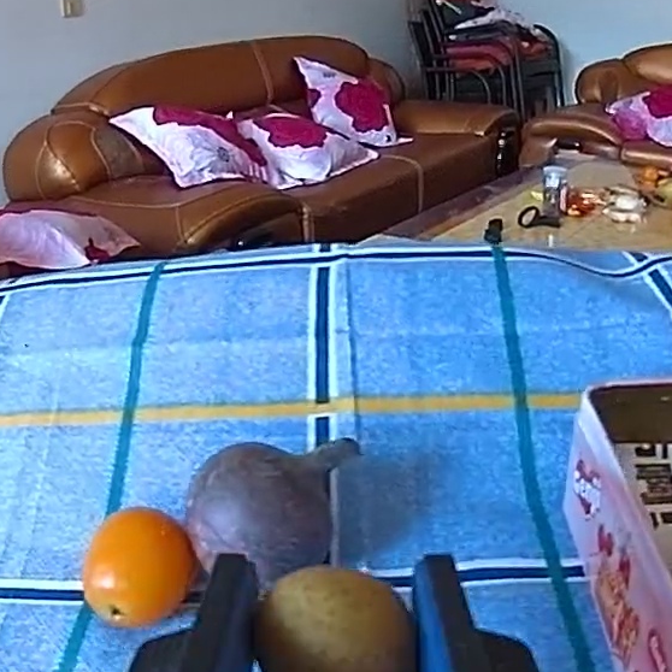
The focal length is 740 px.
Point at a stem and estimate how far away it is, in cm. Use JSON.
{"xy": [335, 453], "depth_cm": 22.8}
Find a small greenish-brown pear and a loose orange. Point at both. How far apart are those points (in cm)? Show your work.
Small greenish-brown pear: at (336, 646), depth: about 10.2 cm
Loose orange: at (137, 566), depth: about 21.2 cm
Difference in the image plane: about 6.1 cm
Depth difference = 21.2 - 10.2 = 11.0 cm
Distance = sqrt(difference in the image plane^2 + depth difference^2) = sqrt(6.1^2 + 11.0^2) = 12.6 cm
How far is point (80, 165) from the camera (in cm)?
212.6
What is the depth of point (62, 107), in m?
2.299
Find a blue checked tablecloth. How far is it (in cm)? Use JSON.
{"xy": [65, 363], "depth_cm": 30.2}
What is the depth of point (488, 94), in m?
3.510
